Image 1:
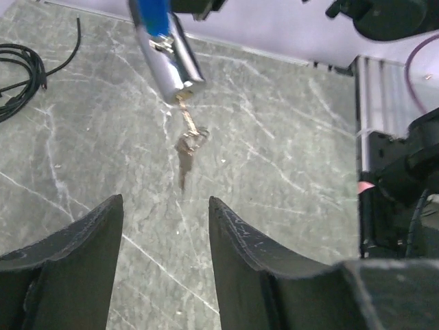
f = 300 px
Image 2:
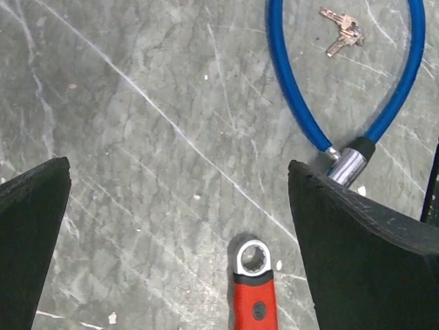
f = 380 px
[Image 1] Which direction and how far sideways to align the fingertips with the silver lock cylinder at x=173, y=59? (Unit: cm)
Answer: 0.3 centimetres right
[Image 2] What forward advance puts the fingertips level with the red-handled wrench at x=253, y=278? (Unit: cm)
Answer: 1.3 centimetres
